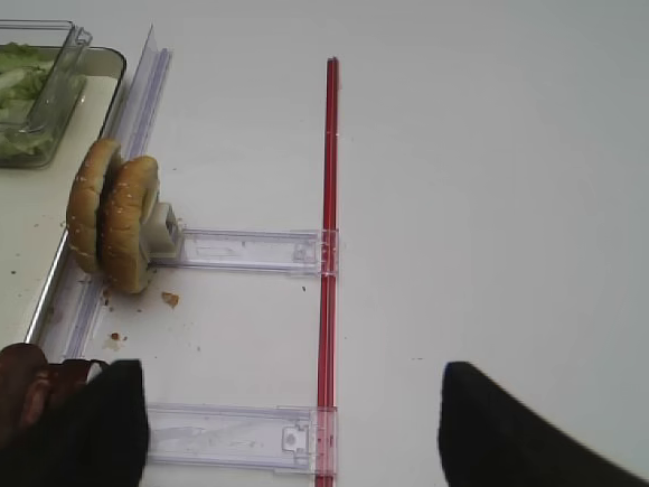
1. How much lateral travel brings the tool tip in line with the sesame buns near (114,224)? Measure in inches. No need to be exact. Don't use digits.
left four inches
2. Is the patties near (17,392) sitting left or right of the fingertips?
left
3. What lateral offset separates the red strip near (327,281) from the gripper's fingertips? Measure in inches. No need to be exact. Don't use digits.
right one inch
